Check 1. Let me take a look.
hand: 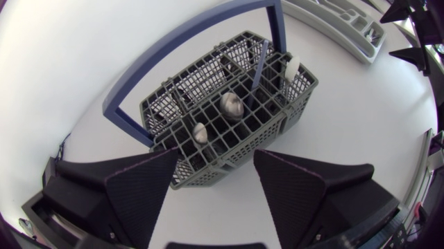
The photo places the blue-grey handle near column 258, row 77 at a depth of 16.7 centimetres.
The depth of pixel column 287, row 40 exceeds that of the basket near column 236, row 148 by 19.3 centimetres.
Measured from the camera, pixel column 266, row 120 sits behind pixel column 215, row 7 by 5.8 centimetres.
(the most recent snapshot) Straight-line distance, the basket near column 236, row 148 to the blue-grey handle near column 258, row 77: 8.1 centimetres.
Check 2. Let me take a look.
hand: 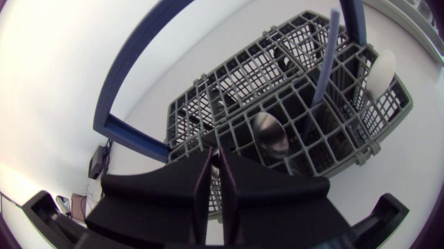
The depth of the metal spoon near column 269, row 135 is 9.9 centimetres.
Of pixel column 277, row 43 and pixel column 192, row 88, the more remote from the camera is pixel column 192, row 88.
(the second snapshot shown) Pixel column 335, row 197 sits 13.0 centimetres from the camera.
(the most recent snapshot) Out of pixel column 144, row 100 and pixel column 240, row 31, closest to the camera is pixel column 240, row 31.
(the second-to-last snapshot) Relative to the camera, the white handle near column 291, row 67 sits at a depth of 15.3 centimetres.
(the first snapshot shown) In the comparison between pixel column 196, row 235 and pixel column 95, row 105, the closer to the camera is pixel column 196, row 235.
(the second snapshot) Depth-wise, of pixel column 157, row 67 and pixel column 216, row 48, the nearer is pixel column 216, row 48.
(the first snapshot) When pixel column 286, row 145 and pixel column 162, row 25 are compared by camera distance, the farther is pixel column 162, row 25.
